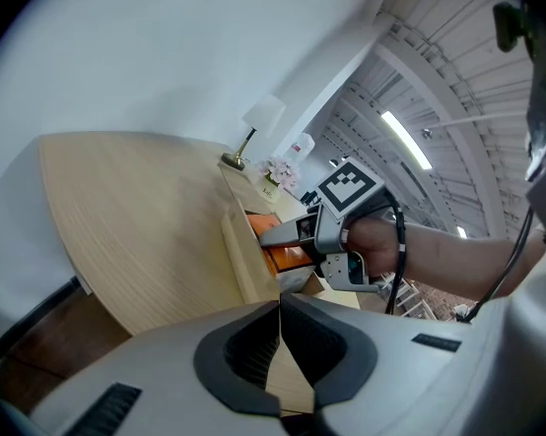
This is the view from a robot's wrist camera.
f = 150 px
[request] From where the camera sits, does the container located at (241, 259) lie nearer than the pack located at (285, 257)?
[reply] no
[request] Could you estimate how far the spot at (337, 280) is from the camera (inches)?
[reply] 6.0 inches
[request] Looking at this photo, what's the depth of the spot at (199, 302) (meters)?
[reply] 0.175 meters
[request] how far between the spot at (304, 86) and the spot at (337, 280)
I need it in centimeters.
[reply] 145.5 centimeters
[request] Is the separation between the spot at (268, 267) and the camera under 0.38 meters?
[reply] yes
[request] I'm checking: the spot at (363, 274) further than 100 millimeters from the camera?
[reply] yes
